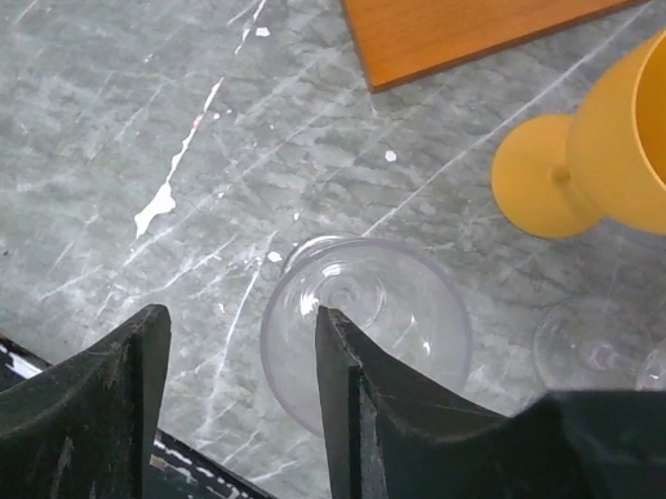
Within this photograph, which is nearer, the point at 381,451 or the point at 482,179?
the point at 381,451

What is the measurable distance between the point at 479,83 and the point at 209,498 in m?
0.309

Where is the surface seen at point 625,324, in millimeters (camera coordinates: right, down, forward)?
(173, 45, 357)

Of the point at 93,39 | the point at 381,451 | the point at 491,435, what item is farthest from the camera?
the point at 93,39

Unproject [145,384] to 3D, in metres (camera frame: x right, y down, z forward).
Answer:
(-0.039, 0.028, 0.113)

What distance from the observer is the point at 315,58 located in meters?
0.351

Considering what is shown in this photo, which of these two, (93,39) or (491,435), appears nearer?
(491,435)

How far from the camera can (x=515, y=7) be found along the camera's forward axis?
0.335 meters

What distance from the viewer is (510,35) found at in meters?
0.335

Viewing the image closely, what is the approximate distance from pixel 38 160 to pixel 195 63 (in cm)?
12.1

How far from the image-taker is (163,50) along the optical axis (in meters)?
0.348

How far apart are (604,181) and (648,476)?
0.690 feet

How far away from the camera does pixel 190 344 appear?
34.9 cm

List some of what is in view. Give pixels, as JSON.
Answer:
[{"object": "clear wine glass", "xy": [390, 313]}]

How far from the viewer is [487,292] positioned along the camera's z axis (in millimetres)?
355

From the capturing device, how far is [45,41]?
1.133ft

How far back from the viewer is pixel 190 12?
0.349 metres

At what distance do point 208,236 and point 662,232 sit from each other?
23.7 centimetres
